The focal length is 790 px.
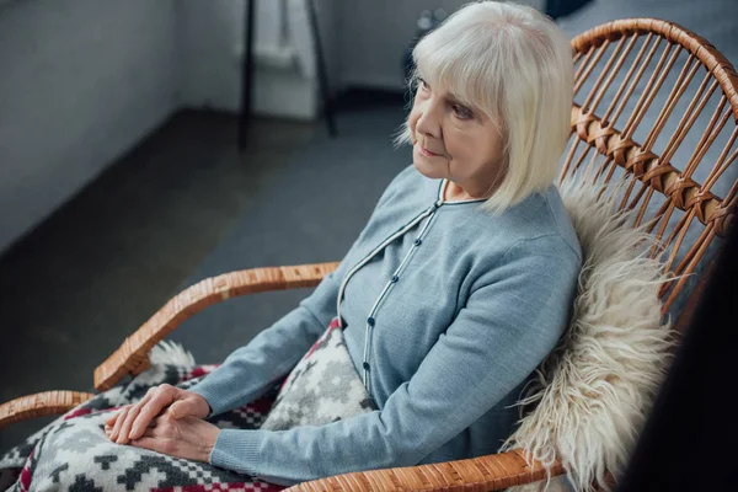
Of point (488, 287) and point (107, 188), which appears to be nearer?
point (488, 287)

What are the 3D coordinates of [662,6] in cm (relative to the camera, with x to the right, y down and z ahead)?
(79, -64, 213)

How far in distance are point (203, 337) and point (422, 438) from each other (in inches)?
48.7

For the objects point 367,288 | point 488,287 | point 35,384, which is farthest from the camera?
point 35,384

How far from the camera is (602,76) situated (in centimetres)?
140

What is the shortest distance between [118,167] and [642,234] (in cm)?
228

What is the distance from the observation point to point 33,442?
1226 mm

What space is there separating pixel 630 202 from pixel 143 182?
205cm

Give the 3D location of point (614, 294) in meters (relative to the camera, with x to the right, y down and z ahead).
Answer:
(0.32, 0.06, 1.04)

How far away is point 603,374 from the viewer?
101cm

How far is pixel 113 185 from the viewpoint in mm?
2855

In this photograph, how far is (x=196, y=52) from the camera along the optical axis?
3.36 m

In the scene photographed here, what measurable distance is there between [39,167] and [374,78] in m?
1.72

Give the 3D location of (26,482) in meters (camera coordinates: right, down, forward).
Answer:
(-0.48, 0.33, 1.12)

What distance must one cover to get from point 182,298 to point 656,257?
0.77 metres

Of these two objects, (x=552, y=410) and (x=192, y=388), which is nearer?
(x=552, y=410)

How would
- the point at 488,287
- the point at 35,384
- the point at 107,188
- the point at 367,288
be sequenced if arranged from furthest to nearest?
the point at 107,188
the point at 35,384
the point at 367,288
the point at 488,287

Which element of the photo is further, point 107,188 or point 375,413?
point 107,188

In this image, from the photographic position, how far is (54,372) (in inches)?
78.1

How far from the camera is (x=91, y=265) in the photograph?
7.93ft

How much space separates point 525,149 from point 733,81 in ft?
1.15

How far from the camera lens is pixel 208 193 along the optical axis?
285 cm

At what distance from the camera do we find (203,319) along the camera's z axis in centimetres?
223
